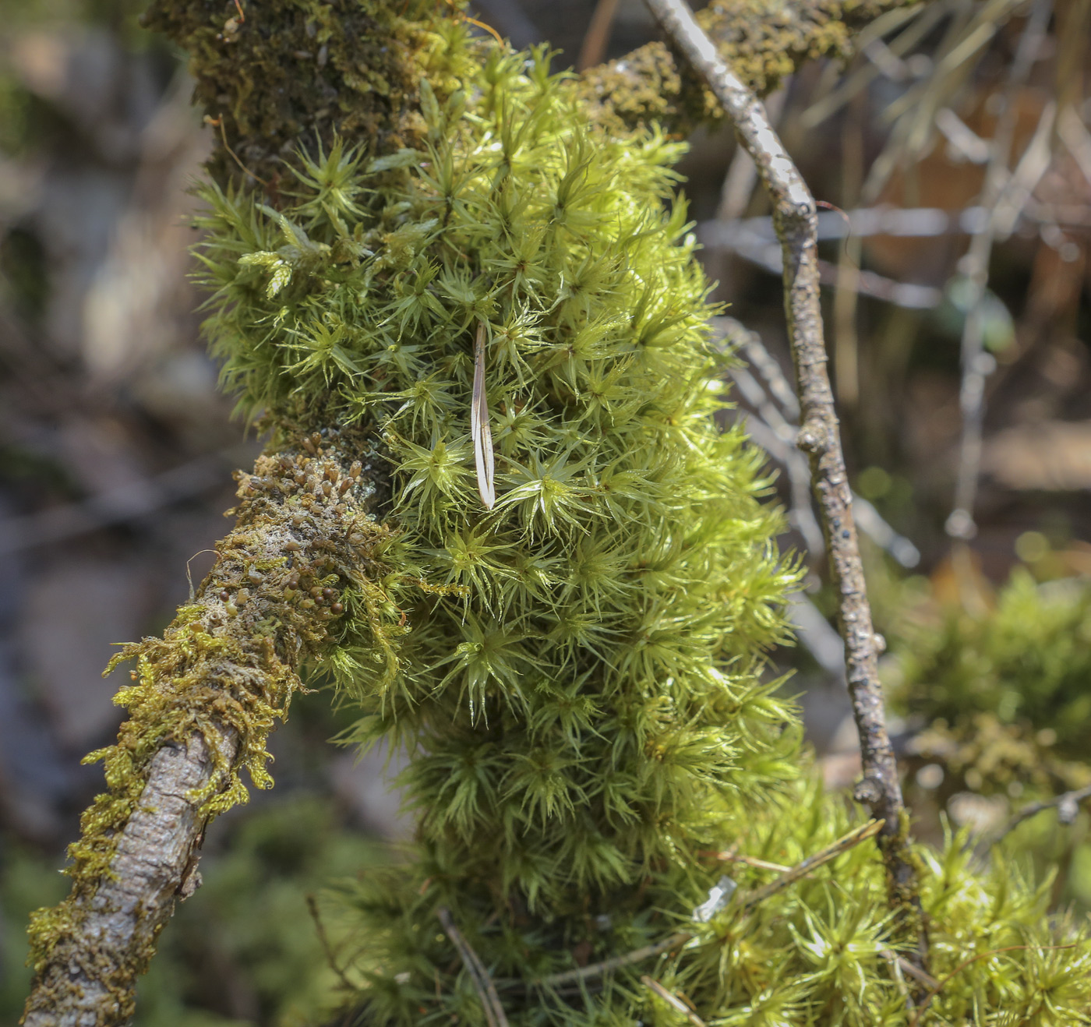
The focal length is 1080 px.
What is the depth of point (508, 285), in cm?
15.1
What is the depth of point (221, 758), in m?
0.132
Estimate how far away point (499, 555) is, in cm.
15.1
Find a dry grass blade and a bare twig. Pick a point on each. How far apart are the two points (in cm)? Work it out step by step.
Dry grass blade: at (481, 425), depth ≈ 14.8 cm
Bare twig: at (690, 936), depth ≈ 17.1 cm
Difference in the image plane ≈ 8.5 cm
Depth difference = 17.1 - 14.8 = 2.3 cm
Total distance = sqrt(difference in the image plane^2 + depth difference^2) = sqrt(8.5^2 + 2.3^2) = 8.8 cm
